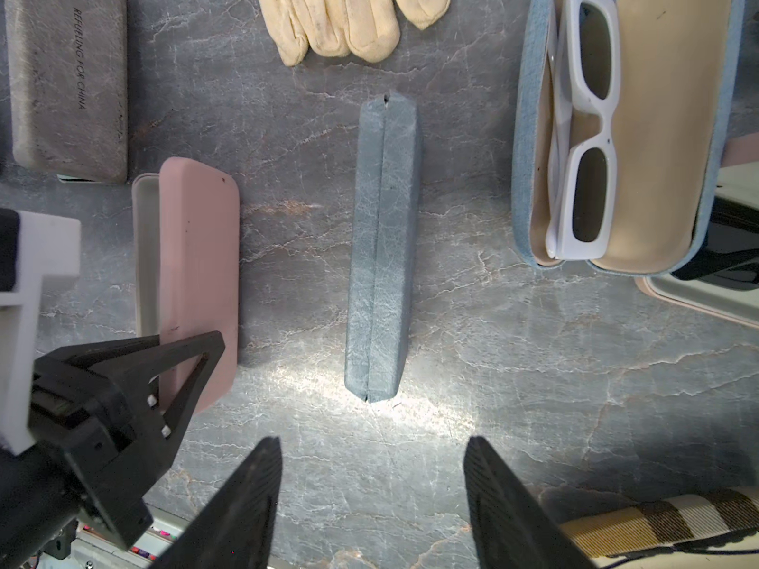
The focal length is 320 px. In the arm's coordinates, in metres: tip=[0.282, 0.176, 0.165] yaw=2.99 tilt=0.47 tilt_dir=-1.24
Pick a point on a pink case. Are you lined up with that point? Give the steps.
Pink case: at (198, 192)
Where the gripper would land: (415, 337)
Offset right in the picture ≈ -0.138 m
Offset up in the picture ≈ 0.095 m
Picture right, in the arm's axes = (cos(yaw), sin(yaw)) = (cos(2.99), sin(2.99)) = (-0.989, 0.151)
Picture up, in the arm's axes = (-sin(yaw), cos(yaw)) = (-0.151, -0.989)
Move = offset right × picture right + offset up × picture up = -0.138 × (-0.989, 0.151) + 0.095 × (-0.151, -0.989) = (0.122, -0.115) m
Target = tip + move = (0.282, 0.176) + (0.122, -0.115) = (0.404, 0.061) m
Distance to move = √(0.122² + (-0.115)²) = 0.168 m
Lined up (within 0.02 m)? 0.168 ≥ 0.02, so no
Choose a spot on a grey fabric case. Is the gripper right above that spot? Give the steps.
Grey fabric case: at (65, 38)
Where the gripper would land: (415, 337)
Offset right in the picture ≈ -0.249 m
Offset up in the picture ≈ 0.202 m
Picture right, in the arm's axes = (cos(yaw), sin(yaw)) = (cos(2.99), sin(2.99)) = (-0.989, 0.151)
Picture up, in the arm's axes = (-sin(yaw), cos(yaw)) = (-0.151, -0.989)
Move = offset right × picture right + offset up × picture up = -0.249 × (-0.989, 0.151) + 0.202 × (-0.151, -0.989) = (0.216, -0.237) m
Target = tip + move = (0.282, 0.176) + (0.216, -0.237) = (0.498, -0.061) m
Distance to move = √(0.216² + (-0.237)²) = 0.321 m
Lined up (within 0.02 m)? 0.321 ≥ 0.02, so no
